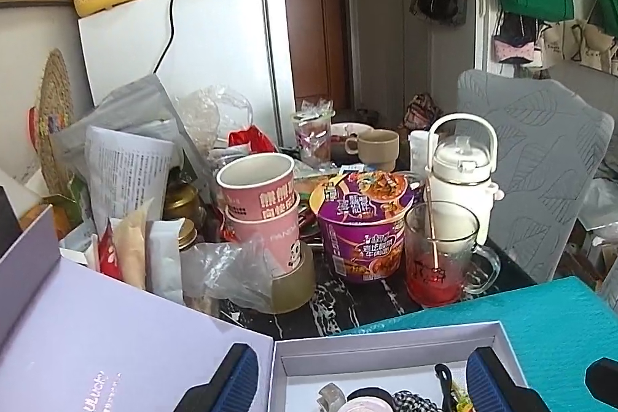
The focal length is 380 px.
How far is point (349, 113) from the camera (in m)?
3.558
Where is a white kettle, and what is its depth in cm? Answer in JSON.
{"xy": [462, 179], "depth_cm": 45.9}
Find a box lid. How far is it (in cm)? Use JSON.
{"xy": [72, 370], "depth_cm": 20.4}
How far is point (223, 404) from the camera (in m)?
0.086
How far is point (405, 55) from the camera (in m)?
2.637
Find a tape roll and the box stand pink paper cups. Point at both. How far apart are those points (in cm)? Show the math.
Tape roll: pixel (293, 287), depth ≈ 45.2 cm
Box stand pink paper cups: pixel (262, 210), depth ≈ 38.0 cm
Difference in the image plane ≈ 8.8 cm
Depth difference = 45.2 − 38.0 = 7.2 cm
Straight-line distance = √(difference in the image plane² + depth difference²) = √(8.8² + 7.2²) = 11.4 cm
